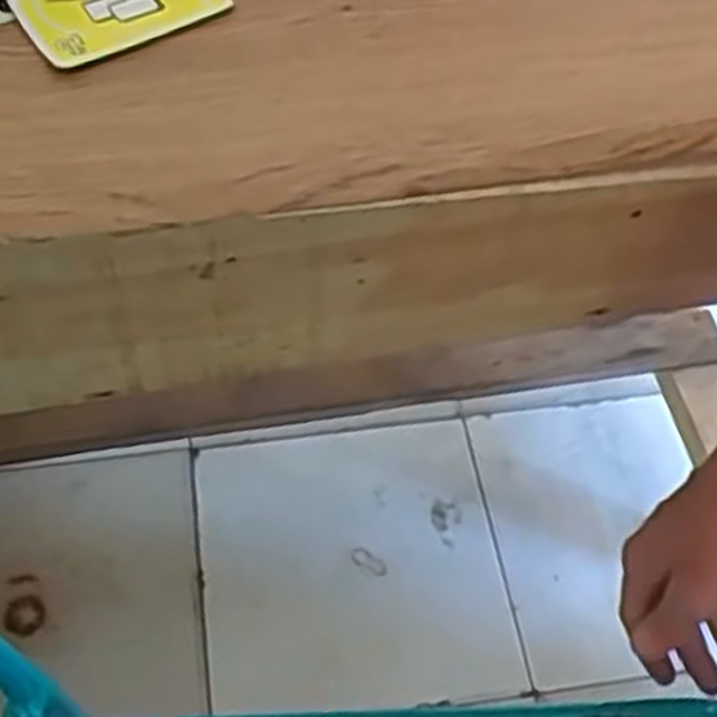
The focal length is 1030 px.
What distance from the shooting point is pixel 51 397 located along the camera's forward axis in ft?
1.620

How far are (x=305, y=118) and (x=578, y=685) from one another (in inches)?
28.57

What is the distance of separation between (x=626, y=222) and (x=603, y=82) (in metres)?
0.070

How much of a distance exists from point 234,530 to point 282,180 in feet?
2.245

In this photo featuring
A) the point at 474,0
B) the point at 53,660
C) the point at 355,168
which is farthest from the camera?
the point at 53,660

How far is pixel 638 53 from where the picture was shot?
45.0 cm

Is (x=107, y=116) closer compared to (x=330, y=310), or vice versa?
(x=107, y=116)

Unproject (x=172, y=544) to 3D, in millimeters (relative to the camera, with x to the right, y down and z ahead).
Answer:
(-184, 182, 1025)

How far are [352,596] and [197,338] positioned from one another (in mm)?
590

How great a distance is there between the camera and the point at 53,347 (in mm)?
460

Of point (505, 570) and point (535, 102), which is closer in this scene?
point (535, 102)

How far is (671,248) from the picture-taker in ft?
1.654

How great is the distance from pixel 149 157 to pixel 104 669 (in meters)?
0.697

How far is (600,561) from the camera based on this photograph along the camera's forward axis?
1043mm

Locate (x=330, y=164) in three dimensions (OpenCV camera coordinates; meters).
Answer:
(-0.011, -0.076, 0.402)

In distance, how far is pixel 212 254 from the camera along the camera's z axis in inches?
16.95

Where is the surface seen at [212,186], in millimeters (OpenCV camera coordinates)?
(-56, -66, 392)

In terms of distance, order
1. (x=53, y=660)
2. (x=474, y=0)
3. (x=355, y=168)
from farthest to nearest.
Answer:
(x=53, y=660) → (x=474, y=0) → (x=355, y=168)

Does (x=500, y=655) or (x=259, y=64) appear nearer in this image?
(x=259, y=64)

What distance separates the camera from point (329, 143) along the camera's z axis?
0.407 m

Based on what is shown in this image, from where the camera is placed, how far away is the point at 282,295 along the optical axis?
465 mm

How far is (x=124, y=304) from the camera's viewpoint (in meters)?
0.447

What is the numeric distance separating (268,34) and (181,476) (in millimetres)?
684
